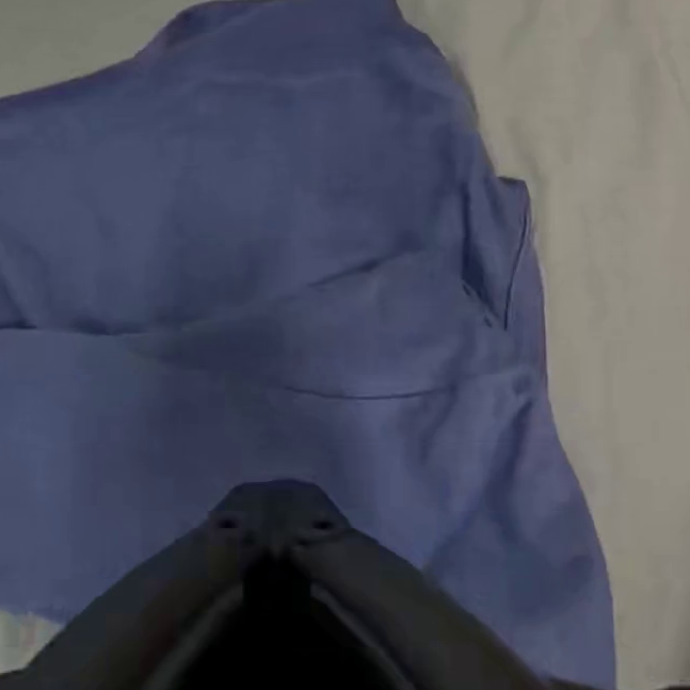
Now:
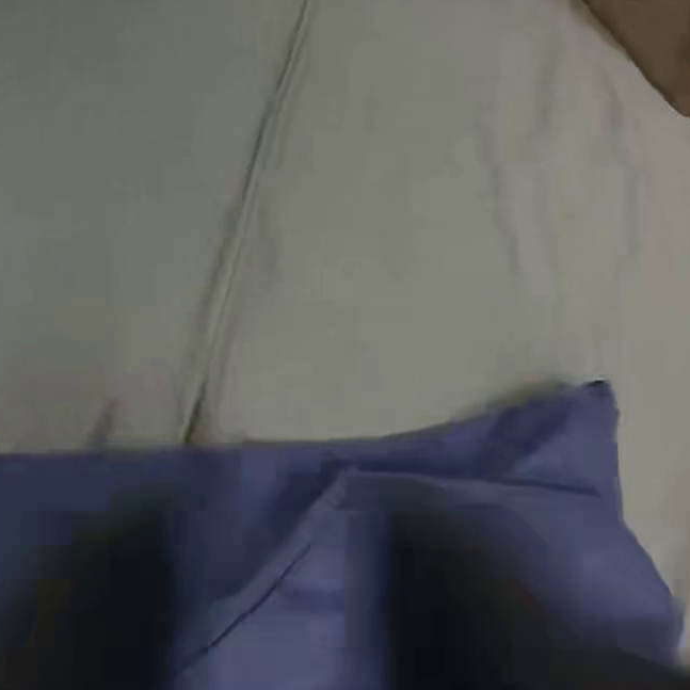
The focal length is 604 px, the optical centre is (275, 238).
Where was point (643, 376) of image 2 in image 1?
[657, 336]
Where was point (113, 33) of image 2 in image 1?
[64, 26]
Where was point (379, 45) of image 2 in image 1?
out of view
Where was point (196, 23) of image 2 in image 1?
out of view
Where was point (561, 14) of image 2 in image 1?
out of view
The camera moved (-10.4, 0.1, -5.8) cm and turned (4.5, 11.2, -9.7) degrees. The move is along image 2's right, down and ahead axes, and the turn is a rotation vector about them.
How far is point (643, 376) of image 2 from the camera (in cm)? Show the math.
In image 1: (657, 336)
Lens distortion: too large to triangulate
Depth: about 30.0 cm
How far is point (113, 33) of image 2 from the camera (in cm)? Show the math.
In image 1: (64, 26)
Lens distortion: too large to triangulate
Depth: about 54.5 cm
